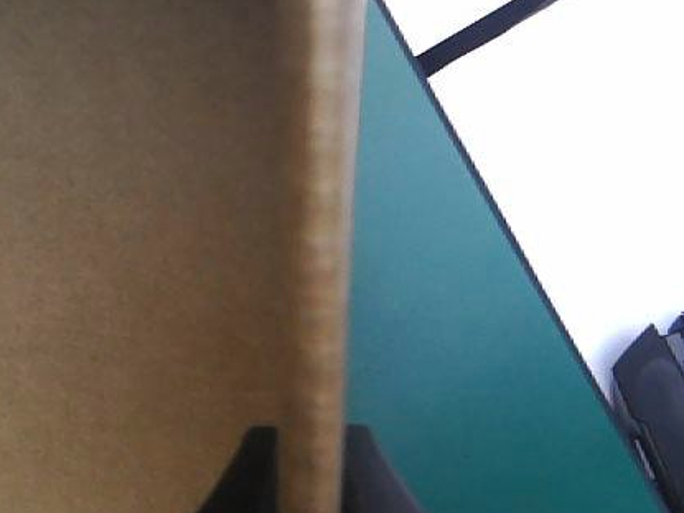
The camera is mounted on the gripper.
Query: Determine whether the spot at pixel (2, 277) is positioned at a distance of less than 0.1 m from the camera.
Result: no
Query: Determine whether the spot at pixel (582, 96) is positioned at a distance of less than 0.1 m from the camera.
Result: no
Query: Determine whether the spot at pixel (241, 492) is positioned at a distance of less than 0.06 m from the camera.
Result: no
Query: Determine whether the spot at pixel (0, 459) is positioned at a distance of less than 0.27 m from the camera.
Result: yes
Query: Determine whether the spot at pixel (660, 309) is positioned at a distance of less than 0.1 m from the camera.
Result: no
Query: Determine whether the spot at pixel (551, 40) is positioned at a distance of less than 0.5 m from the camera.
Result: yes
